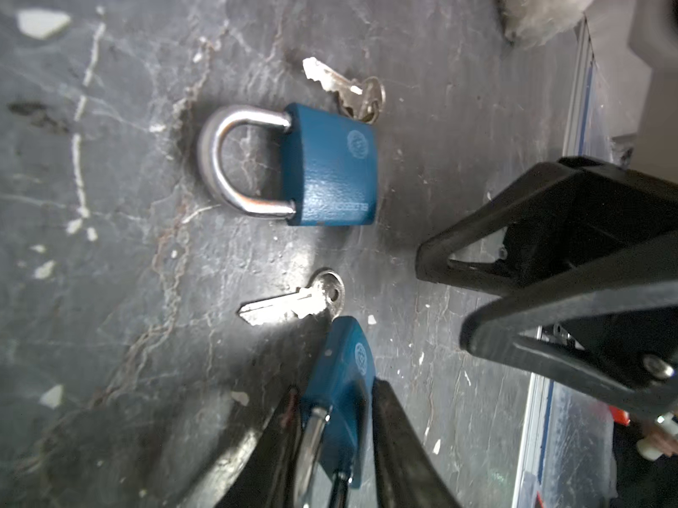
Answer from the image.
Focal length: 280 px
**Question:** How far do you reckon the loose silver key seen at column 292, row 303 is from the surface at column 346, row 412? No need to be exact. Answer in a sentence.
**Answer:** The segment joining the loose silver key seen at column 292, row 303 and the surface at column 346, row 412 has a length of 0.04 metres.

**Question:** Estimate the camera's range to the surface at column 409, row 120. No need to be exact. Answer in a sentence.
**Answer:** The distance between the lens and the surface at column 409, row 120 is 0.14 metres.

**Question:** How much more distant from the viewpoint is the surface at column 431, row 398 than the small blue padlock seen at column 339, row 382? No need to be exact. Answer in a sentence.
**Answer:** How much farther the surface at column 431, row 398 is than the small blue padlock seen at column 339, row 382 from the camera: 0.08 metres.

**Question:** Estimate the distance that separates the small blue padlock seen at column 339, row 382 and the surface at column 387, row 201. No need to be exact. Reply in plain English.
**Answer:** Straight-line distance, the small blue padlock seen at column 339, row 382 to the surface at column 387, row 201: 0.08 metres.

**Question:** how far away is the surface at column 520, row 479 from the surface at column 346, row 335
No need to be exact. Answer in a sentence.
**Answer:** The vector from the surface at column 346, row 335 to the surface at column 520, row 479 has a length of 0.28 metres.

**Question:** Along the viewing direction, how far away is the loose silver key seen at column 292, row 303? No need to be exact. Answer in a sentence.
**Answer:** The loose silver key seen at column 292, row 303 sits 0.10 metres from the camera.

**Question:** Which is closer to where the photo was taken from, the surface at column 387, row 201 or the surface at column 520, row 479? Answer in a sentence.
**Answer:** Between the surface at column 387, row 201 and the surface at column 520, row 479, the one that comes first in depth is the surface at column 387, row 201.

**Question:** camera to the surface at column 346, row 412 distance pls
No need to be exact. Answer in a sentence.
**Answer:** The z-distance from the camera to the surface at column 346, row 412 is 0.08 metres.

